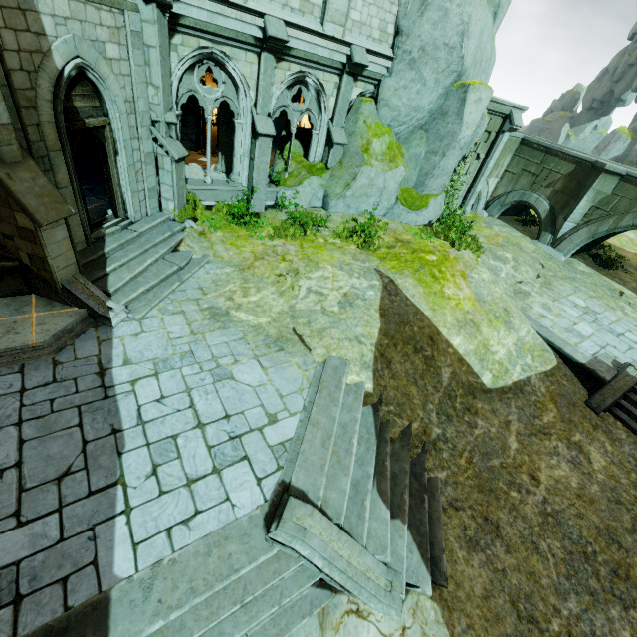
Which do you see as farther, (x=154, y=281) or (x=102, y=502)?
(x=154, y=281)

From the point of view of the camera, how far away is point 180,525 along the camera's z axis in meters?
4.88

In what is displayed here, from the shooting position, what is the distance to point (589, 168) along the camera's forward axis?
1720 centimetres

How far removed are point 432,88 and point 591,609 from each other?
15.7 meters

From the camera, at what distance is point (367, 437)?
7.09m

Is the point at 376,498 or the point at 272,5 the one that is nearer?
the point at 376,498

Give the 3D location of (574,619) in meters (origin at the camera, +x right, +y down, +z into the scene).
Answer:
(5.00, 5.87, 6.21)

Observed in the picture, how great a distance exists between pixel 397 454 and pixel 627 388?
8898mm

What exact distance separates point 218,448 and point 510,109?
20.8 m

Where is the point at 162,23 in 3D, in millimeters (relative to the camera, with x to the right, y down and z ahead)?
(-3912, -7412, 8000)

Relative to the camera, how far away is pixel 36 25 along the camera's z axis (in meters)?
5.80

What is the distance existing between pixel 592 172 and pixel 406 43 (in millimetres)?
12970

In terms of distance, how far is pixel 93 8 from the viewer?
21.9ft

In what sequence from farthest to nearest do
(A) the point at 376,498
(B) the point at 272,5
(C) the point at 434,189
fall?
(C) the point at 434,189
(B) the point at 272,5
(A) the point at 376,498

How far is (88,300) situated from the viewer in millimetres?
7344

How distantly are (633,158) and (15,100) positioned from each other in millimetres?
55601

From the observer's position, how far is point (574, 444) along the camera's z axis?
358 inches

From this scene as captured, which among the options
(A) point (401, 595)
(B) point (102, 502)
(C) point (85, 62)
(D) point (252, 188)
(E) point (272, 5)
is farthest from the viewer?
(D) point (252, 188)

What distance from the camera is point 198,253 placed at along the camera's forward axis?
34.4ft

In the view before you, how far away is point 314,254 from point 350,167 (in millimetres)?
4371

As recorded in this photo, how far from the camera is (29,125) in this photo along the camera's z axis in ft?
20.4

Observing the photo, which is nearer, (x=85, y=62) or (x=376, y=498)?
(x=376, y=498)

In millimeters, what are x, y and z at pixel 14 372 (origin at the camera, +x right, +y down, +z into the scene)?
(-5836, 1041, 6113)
